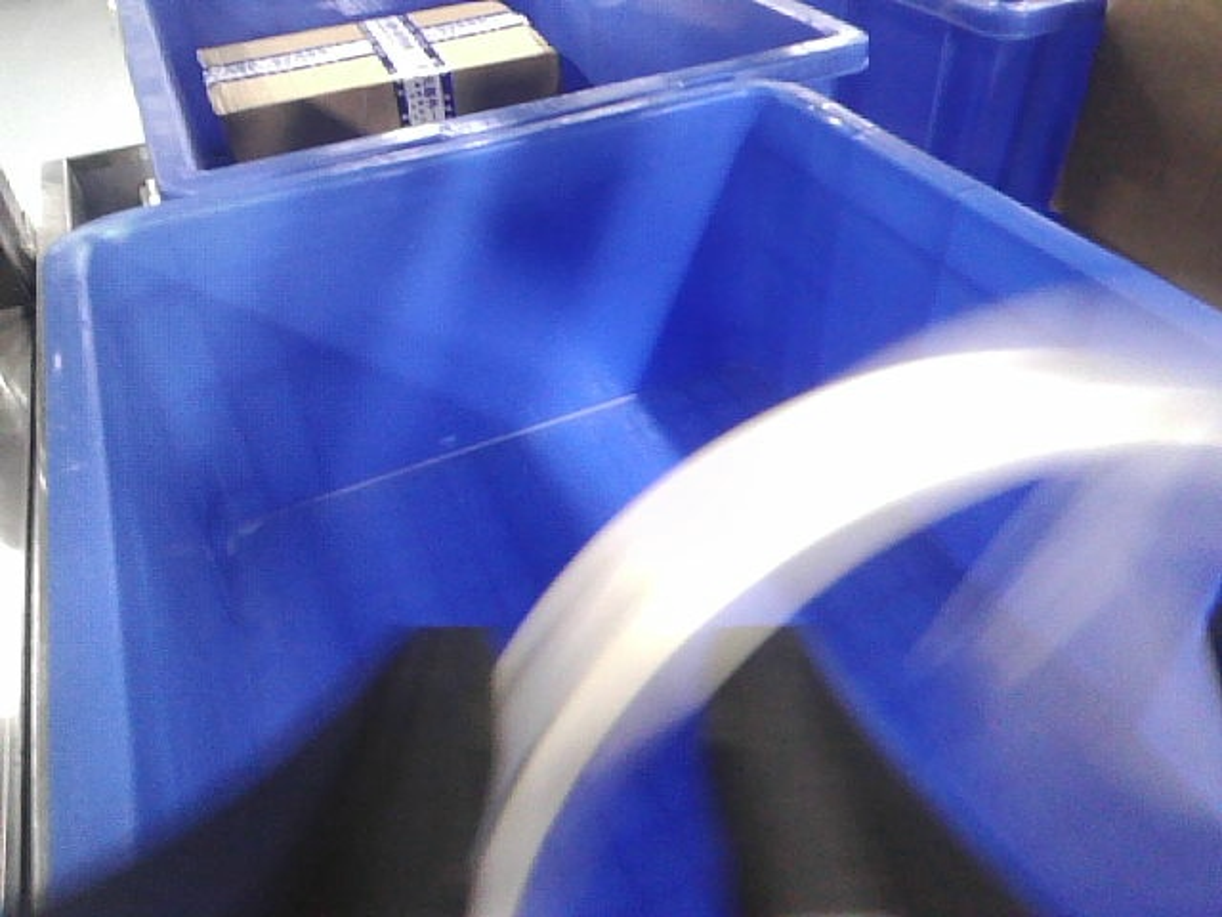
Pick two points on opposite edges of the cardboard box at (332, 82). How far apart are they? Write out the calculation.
Physical span: about 24.4 cm
Edge pixels: (213, 107), (544, 40)
Apparent span = sqrt((544 - 213)^2 + (107 - 40)^2) = 338 px
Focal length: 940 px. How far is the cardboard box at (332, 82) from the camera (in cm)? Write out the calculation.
Distance = focal length * physical span / apparent span = 940 * 24.4 / 338 = 67.9 cm
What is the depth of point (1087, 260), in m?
0.30
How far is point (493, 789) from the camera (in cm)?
9.6
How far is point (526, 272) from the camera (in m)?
0.43
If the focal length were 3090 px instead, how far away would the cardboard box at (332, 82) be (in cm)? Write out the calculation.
Distance = focal length * physical span / apparent span = 3090 * 24.4 / 338 = 223.1 cm
